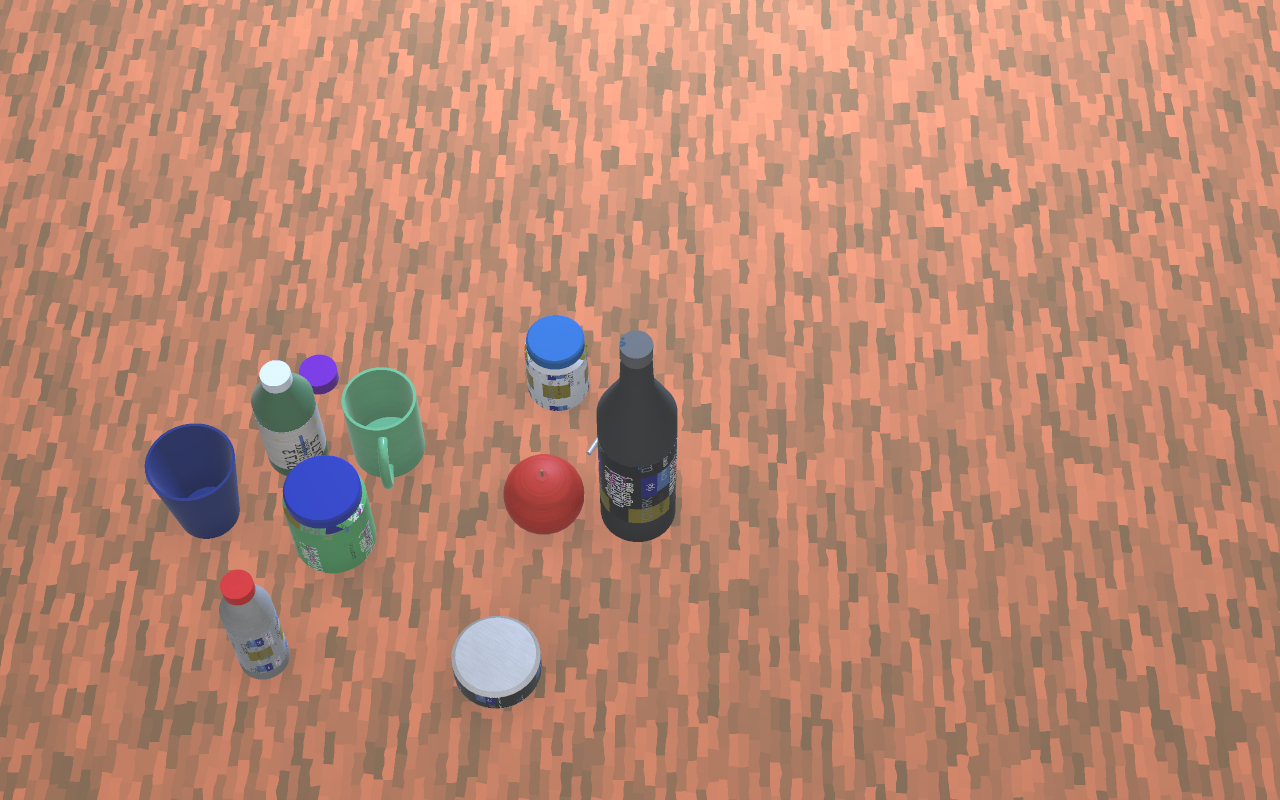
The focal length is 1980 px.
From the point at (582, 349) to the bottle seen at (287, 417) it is 0.30 m.
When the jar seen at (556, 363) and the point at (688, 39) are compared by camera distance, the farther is the point at (688, 39).
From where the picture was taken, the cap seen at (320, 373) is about 2.07 m away.
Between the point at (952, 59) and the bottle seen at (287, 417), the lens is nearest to the bottle seen at (287, 417).
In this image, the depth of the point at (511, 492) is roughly 1.95 m.
